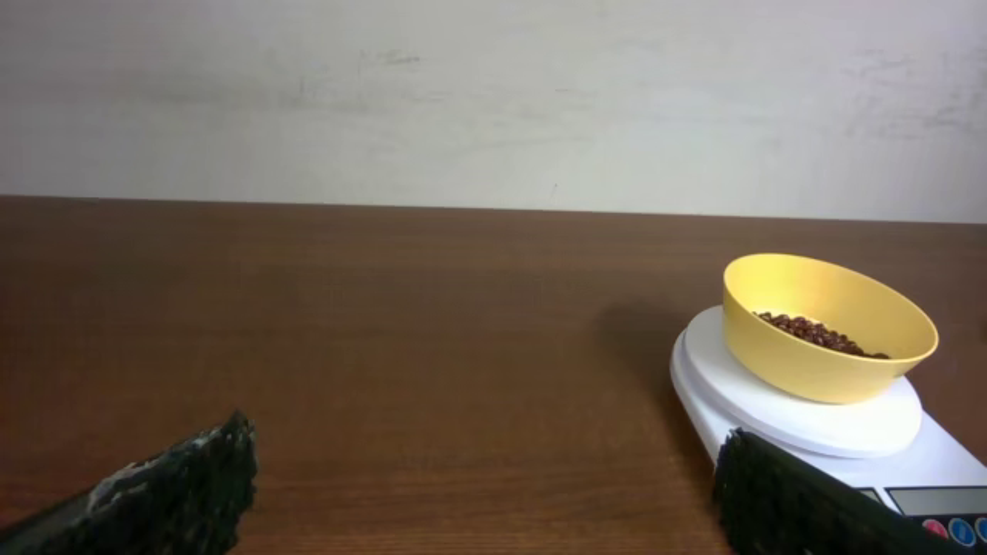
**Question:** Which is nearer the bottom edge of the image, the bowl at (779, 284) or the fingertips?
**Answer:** The fingertips

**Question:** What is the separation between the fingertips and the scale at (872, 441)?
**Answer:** 0.294 m

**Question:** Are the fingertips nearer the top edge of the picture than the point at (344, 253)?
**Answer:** No

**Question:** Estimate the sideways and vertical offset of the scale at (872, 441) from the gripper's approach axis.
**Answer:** Right 0.217 m, then down 0.136 m

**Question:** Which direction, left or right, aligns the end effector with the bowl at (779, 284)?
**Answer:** Right

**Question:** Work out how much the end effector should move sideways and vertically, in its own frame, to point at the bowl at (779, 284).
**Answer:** Right 0.210 m, then down 0.093 m

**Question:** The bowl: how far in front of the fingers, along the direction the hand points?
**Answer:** 0.258 m

